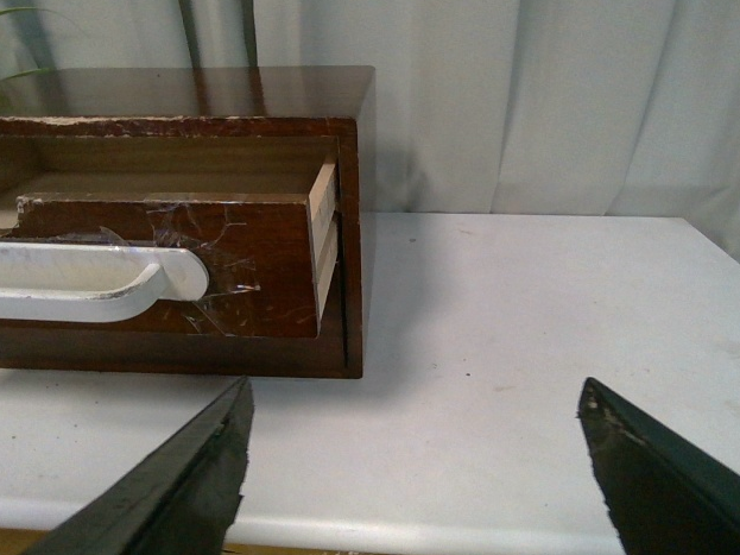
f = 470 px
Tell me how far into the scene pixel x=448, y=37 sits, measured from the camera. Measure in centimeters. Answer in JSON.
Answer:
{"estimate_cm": 54.1}
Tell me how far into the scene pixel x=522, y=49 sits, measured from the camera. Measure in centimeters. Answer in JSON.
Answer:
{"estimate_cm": 54.3}
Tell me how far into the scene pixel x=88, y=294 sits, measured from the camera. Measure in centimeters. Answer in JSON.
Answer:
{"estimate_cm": 20.7}
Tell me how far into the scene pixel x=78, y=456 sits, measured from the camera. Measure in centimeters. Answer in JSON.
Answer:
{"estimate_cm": 33.1}
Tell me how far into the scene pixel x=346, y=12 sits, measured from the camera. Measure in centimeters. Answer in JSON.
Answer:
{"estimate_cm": 53.9}
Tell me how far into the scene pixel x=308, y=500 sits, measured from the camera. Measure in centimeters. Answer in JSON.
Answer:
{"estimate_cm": 30.1}
